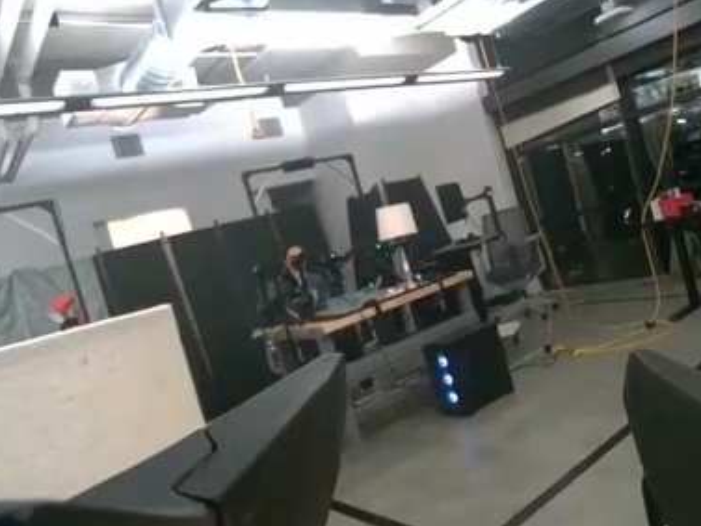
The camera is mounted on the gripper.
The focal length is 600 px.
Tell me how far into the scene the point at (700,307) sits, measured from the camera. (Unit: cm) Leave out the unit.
443.0
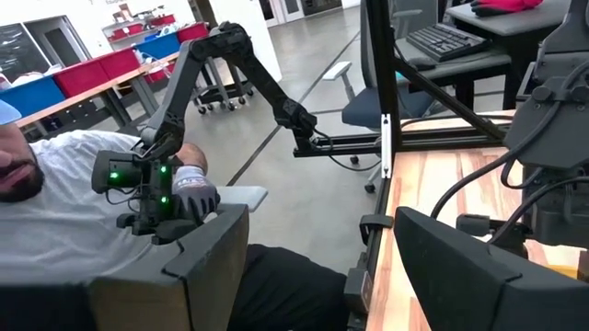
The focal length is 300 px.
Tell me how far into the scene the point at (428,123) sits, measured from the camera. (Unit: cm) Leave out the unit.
83.1
